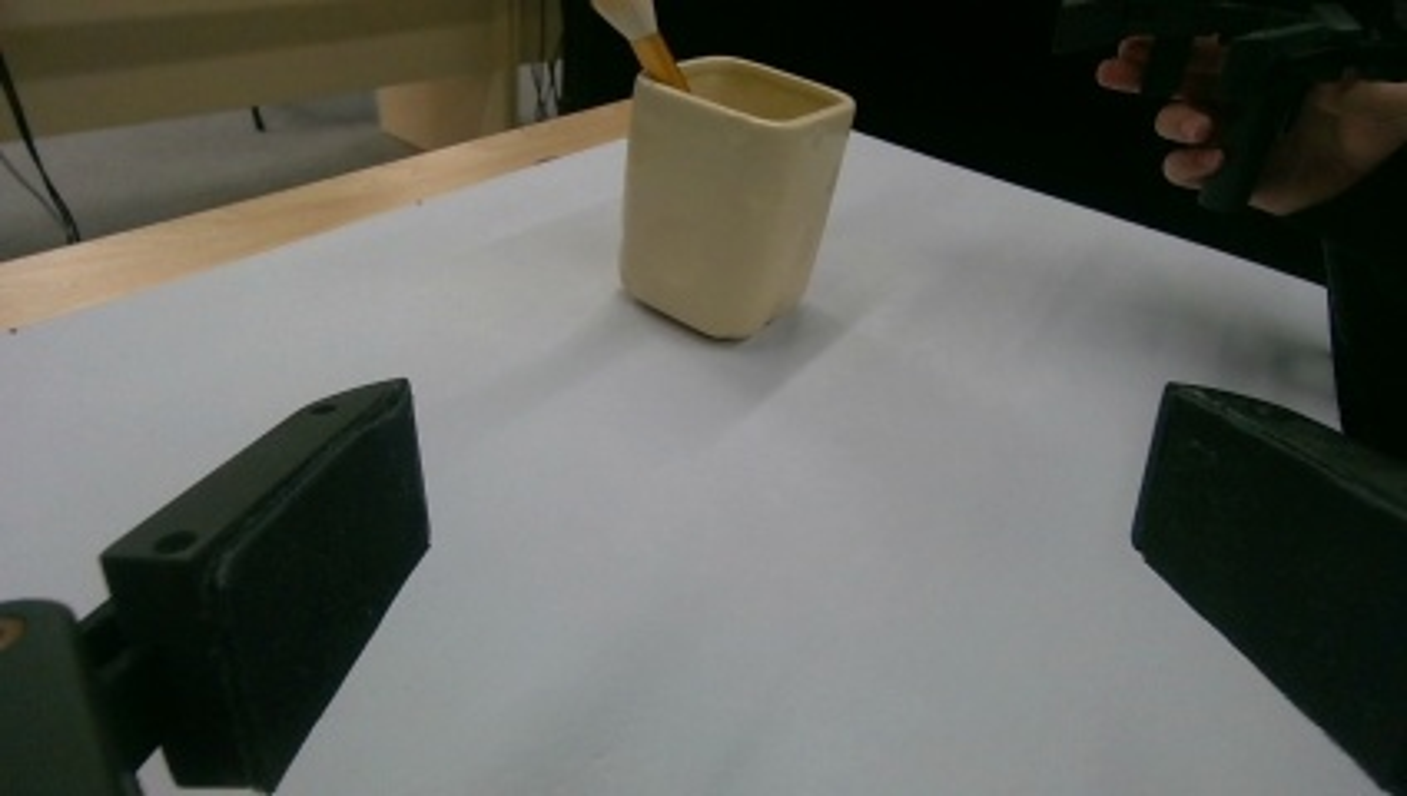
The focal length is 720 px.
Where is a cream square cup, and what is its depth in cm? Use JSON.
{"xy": [735, 144], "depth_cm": 29.6}
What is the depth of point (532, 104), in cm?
201.2
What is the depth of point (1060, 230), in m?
0.532
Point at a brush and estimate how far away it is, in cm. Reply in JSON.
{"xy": [638, 34], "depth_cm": 30.4}
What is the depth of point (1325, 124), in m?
0.355
